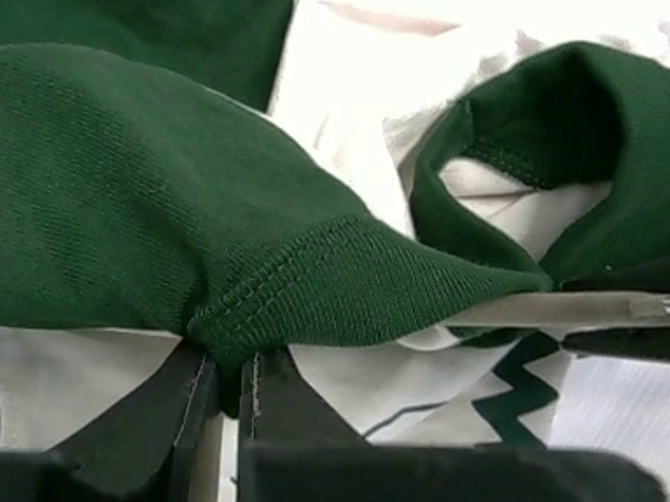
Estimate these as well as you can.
Q1. How far does the surface at x=364, y=230 lie from the point of view of this shot? Tell me briefly.
A1. Close to 4.8 inches.

Q2. Find the distance between the surface at x=600, y=93 and the camera. Answer in a sentence.
A2. Its depth is about 7.6 inches.

Q3. Which of the surface at x=58, y=251 and the surface at x=544, y=280 is at the greater distance from the camera? Answer in a sentence.
A3. I'd go with the surface at x=544, y=280.

Q4. Distance of the surface at x=289, y=336 from the lens? Tell me briefly.
A4. Depth: 4.7 inches.

Q5. If you stretched a string from the surface at x=544, y=280 straight to the surface at x=364, y=230, how long would it be? Tell me briefly.
A5. roughly 1.6 inches

Q6. So how far away from us is the surface at x=186, y=387 in this picture? Tell me briefly.
A6. Somewhere near 4.0 inches.

